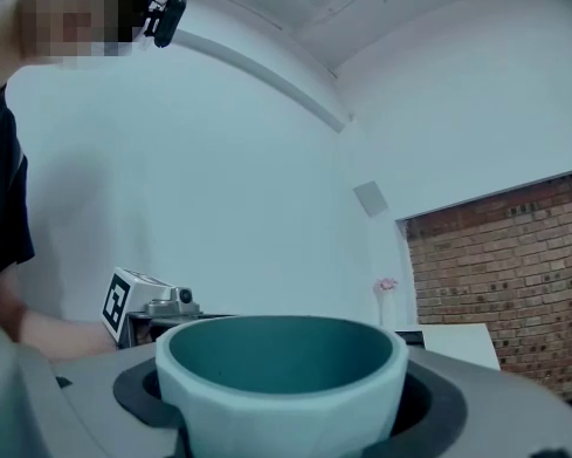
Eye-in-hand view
Operator: what depth is the surface at (x=357, y=109) at
Use inches.
Robot: 44.1 inches
Operator: the camera and the surface at (x=267, y=155) more than 20 inches apart? (yes/no)
Robot: yes
Operator: Depth of the surface at (x=408, y=117) from the viewer? Use inches.
Robot: 36.4 inches
Operator: The surface at (x=143, y=191) and the surface at (x=406, y=114): which one is nearer to the camera?
Robot: the surface at (x=143, y=191)
Operator: Find the depth of the surface at (x=438, y=320). Use inches.
Robot: 31.1 inches
Operator: Where along the depth axis is the surface at (x=395, y=286), counting from the camera? Use inches.
Robot: 34.1 inches
Operator: How far is the surface at (x=438, y=320) to the surface at (x=357, y=109)? Use inches.
Robot: 59.0 inches
Operator: How far is the surface at (x=408, y=117) located from the surface at (x=395, y=286)? Use inches.
Robot: 41.8 inches
